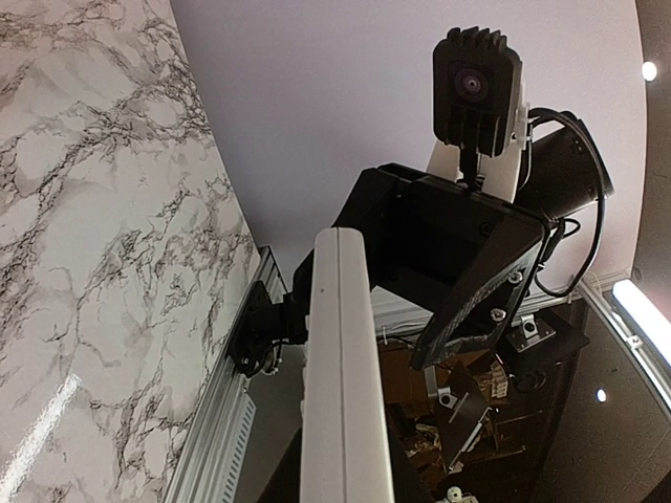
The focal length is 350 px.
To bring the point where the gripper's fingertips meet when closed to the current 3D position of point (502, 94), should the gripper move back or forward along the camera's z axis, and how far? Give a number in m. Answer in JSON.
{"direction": "forward", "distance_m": 0.028}

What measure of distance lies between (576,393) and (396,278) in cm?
422.5

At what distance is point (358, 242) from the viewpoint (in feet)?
0.376

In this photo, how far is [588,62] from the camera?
525 mm

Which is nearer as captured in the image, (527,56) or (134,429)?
(134,429)

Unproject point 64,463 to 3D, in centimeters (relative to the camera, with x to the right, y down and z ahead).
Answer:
(-22.1, 16.3, 18.9)

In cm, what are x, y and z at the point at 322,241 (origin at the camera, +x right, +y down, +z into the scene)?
(-0.6, -0.6, 11.5)

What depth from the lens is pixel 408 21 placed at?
0.526 metres

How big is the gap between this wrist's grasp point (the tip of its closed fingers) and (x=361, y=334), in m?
0.037

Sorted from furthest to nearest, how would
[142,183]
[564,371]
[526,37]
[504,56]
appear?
1. [564,371]
2. [526,37]
3. [142,183]
4. [504,56]

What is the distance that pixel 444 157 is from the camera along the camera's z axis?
0.602 ft

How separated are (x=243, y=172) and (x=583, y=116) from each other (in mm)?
718

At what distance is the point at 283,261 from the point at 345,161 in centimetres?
26.2

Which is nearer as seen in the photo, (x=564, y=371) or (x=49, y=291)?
(x=49, y=291)

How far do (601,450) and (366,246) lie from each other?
405.3cm

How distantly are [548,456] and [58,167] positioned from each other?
16.953ft

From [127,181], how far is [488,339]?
0.396 m

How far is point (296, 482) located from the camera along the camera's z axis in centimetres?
6.3

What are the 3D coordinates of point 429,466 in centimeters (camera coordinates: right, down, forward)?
(92.1, 219.9, 322.9)

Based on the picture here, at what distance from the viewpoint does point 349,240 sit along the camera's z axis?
0.380ft

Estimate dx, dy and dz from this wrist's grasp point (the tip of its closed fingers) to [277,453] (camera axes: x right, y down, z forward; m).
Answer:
(-0.117, 0.294, 0.468)

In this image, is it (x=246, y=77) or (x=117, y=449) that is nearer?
(x=117, y=449)

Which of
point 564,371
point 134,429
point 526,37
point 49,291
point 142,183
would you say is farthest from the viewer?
point 564,371

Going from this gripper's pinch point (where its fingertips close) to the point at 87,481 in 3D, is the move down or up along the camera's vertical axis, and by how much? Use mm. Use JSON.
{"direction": "down", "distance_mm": 134}

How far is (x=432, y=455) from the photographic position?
3.092m

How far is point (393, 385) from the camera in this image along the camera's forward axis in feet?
8.510

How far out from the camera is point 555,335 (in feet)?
2.498
